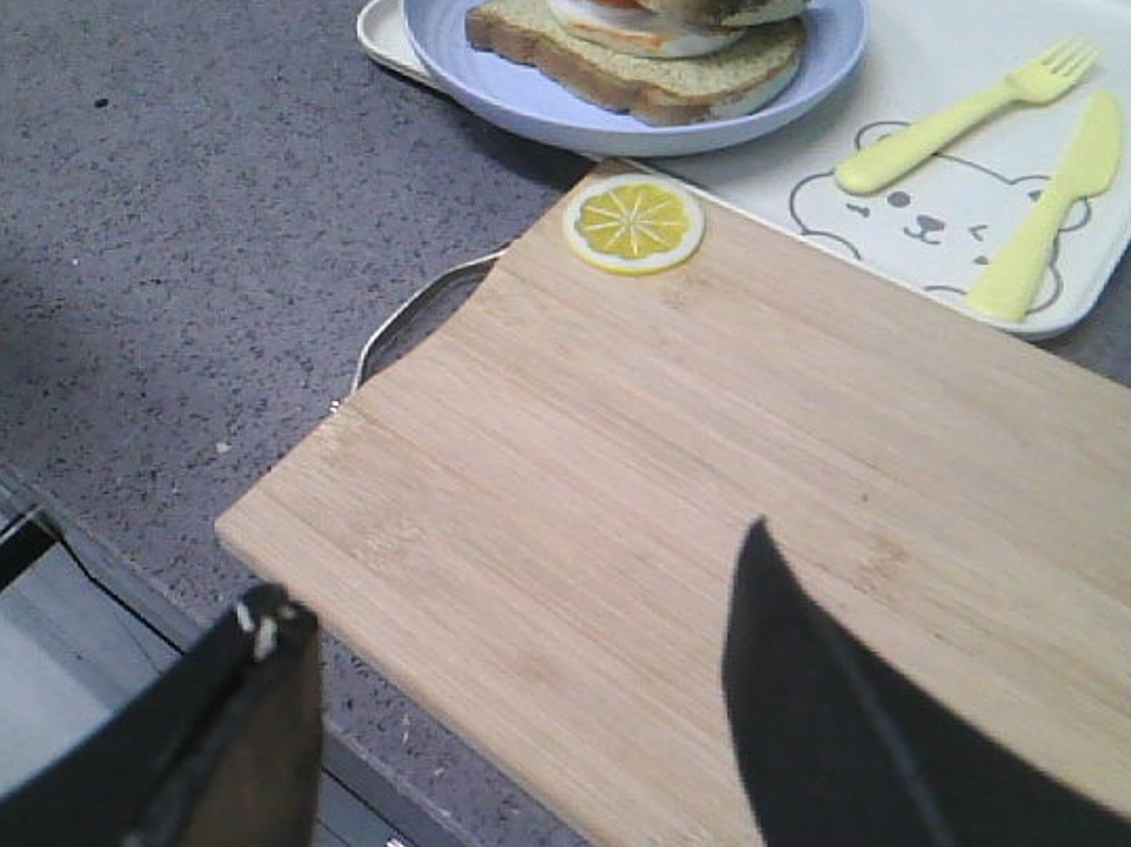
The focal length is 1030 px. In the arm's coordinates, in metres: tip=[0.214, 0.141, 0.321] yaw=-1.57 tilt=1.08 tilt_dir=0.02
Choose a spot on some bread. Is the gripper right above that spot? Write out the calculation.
Bread: pixel (665, 93)
Going straight down, the gripper lands: below the image
Offset right in the image ~ 0.066 m
Offset up in the image ~ 0.344 m
Image right, in the arm's axes = (cos(yaw), sin(yaw)) = (cos(-1.57), sin(-1.57)) = (0.001, -1.000)
Image up, in the arm's axes = (-sin(yaw), cos(yaw)) = (1.000, 0.001)
Move = offset right * image right + offset up * image up = 0.066 * (0.001, -1.000) + 0.344 * (1.000, 0.001) = (0.344, -0.066) m
Goal = tip + move = (0.214, 0.141) + (0.344, -0.066) = (0.558, 0.075) m
Distance to move = sqrt(0.344**2 + (-0.066)**2) = 0.350 m
Lined up (within 0.02 m)? 0.350 >= 0.02, so no
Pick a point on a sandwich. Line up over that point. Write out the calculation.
Sandwich: pixel (661, 13)
Going straight down, the gripper lands: below the image
Offset right in the image ~ 0.065 m
Offset up in the image ~ 0.363 m
Image right, in the arm's axes = (cos(yaw), sin(yaw)) = (cos(-1.57), sin(-1.57)) = (0.001, -1.000)
Image up, in the arm's axes = (-sin(yaw), cos(yaw)) = (1.000, 0.001)
Move = offset right * image right + offset up * image up = 0.065 * (0.001, -1.000) + 0.363 * (1.000, 0.001) = (0.363, -0.065) m
Goal = tip + move = (0.214, 0.141) + (0.363, -0.065) = (0.577, 0.076) m
Distance to move = sqrt(0.363**2 + (-0.065)**2) = 0.369 m
Lined up to begin with (within 0.02 m)? 0.369 >= 0.02, so no
